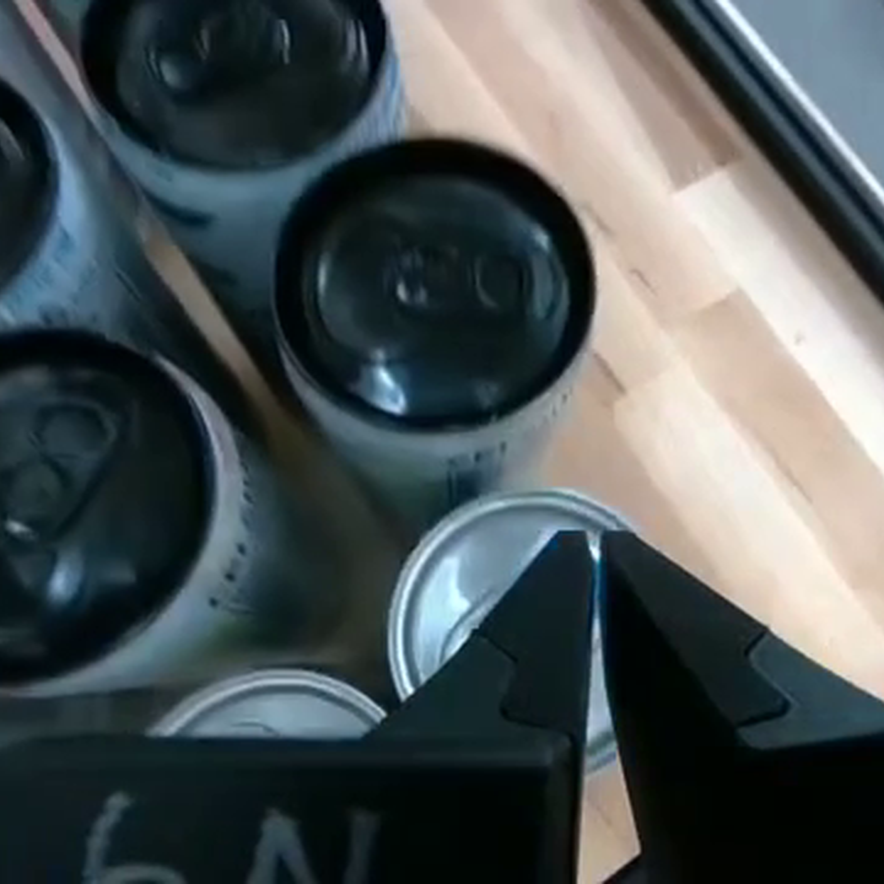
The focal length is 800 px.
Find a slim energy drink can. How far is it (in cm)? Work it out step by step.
Location: (72, 543)
Opposite edges: (61, 331), (100, 688)
Apparent size = √((100 - 61)² + (688 - 331)²) = 359 px
Physical size ≈ 5.4 cm
Distance from the camera = focal length · physical size / apparent size = 800 · 5.4 / 359 = 12.0 cm
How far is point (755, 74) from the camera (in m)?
0.377
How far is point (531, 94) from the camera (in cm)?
37.6
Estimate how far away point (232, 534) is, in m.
0.124
